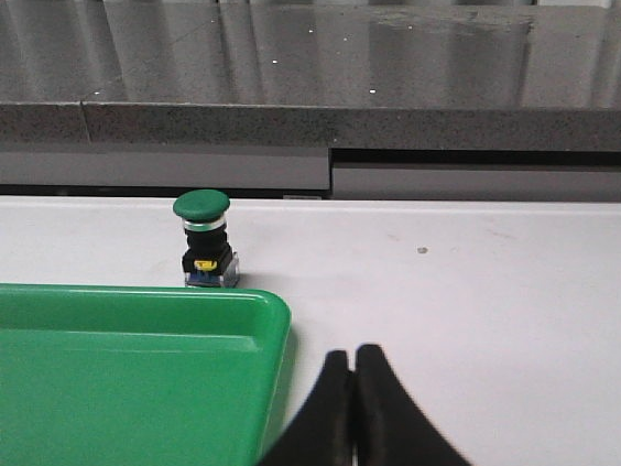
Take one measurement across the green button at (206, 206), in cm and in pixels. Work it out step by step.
Physical size ≈ 3.7 cm
Endpoints: (173, 206), (229, 206)
Size in pixels = 229 - 173 = 56 px
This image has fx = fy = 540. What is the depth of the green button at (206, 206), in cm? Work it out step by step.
Depth = focal length · physical size / size in pixels = 540 · 3.7 / 56 = 35.7 cm
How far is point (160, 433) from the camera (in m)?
0.302
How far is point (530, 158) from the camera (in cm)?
52.9
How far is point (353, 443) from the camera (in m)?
0.087
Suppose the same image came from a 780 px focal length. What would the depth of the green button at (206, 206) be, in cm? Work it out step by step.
Depth = focal length · physical size / size in pixels = 780 · 3.7 / 56 = 51.5 cm
